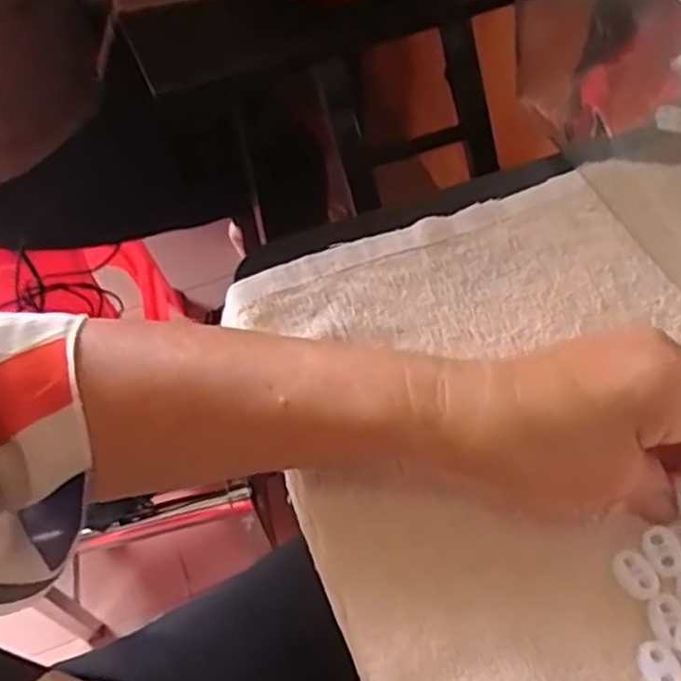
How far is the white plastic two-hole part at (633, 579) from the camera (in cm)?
30.4
